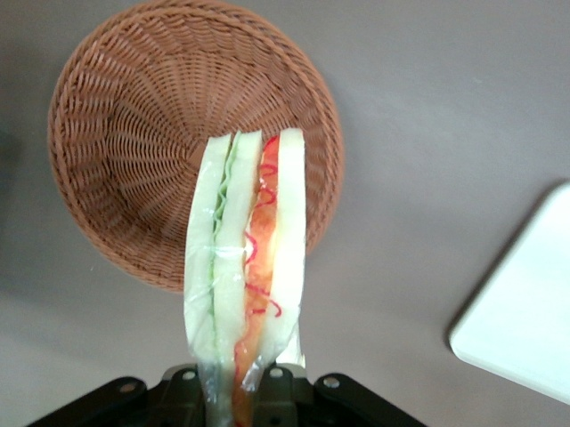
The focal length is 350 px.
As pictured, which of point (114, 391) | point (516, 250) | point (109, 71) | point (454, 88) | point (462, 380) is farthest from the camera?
point (462, 380)

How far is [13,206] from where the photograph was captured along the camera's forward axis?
419 millimetres

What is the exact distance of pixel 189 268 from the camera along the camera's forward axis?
12.6 centimetres

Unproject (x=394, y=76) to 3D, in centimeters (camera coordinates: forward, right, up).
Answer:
(36.8, 11.5, 15.2)

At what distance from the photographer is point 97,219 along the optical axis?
378 millimetres

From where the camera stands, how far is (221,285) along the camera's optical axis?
0.401 feet

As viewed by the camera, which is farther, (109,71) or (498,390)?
(498,390)

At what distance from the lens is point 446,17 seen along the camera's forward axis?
351 mm

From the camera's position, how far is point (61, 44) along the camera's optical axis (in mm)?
362

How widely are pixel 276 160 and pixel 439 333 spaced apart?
1.410 feet

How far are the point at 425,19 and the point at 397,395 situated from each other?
48.6 cm

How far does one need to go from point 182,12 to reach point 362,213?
27.7cm

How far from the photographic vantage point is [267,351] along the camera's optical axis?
0.390ft

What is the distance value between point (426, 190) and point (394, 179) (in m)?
0.041

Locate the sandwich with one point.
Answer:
(245, 267)

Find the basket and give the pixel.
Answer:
[117,141]

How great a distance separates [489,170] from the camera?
0.398 m

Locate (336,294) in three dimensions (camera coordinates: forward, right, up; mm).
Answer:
(451, 64, -100)

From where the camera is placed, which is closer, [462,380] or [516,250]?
[516,250]
